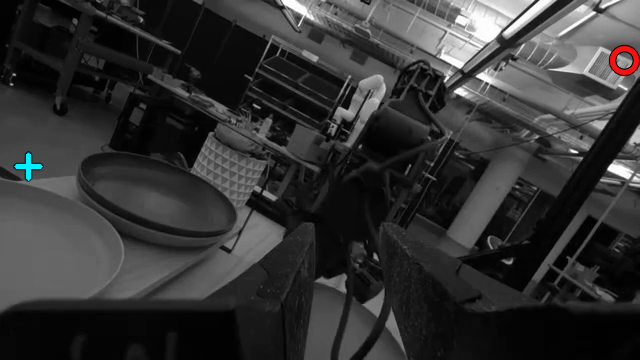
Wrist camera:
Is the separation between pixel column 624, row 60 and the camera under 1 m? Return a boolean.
false
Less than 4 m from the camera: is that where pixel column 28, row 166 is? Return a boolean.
true
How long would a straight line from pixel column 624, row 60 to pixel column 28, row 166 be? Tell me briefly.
Straight line: 4.37 m.
